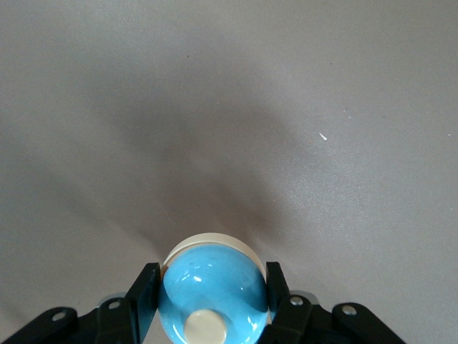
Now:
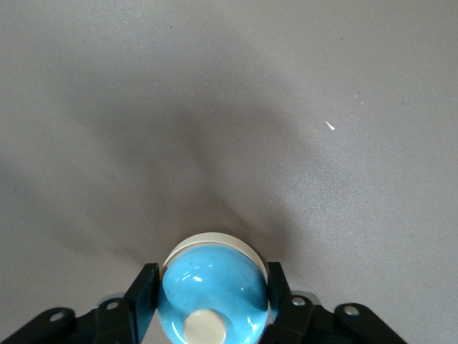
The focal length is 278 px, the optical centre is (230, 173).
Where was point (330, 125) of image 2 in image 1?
[323, 135]
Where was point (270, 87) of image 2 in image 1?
[271, 104]
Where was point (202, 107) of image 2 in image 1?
[214, 122]
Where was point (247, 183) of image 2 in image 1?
[253, 185]
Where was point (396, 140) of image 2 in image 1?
[378, 148]
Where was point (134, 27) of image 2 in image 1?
[157, 57]
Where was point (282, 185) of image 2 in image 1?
[283, 187]
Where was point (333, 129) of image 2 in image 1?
[325, 139]
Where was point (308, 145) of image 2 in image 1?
[305, 152]
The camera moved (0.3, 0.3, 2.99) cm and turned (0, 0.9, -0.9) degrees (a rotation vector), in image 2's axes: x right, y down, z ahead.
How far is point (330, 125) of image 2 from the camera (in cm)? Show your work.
In image 1: (323, 135)
Lens distortion: small
Corrected for the turn = (323, 135) rotated by (0, -0.9, 0.9) degrees = (319, 137)
Shift in y = 137 - 125 = 12 px
Pixels from centre = 137 - 173 = -36 px
Depth = (focal length × move down - pixels from centre × move ahead) / shift = (278 × 0.3 - (-36) × 2.99) / 12 = (83.4 - (-107.64)) / 12 = 191.04 / 12 = 15.9 cm
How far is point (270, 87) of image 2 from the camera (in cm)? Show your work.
In image 1: (271, 104)
Lens distortion: small
Corrected for the turn = (271, 104) rotated by (0, -0.9, 0.9) degrees = (268, 105)
Shift in y = 105 - 87 = 18 px
Pixels from centre = 105 - 173 = -68 px
Depth = (focal length × move down - pixels from centre × move ahead) / shift = (278 × 0.3 - (-68) × 2.99) / 18 = (83.4 - (-203.32)) / 18 = 286.72 / 18 = 15.9 cm
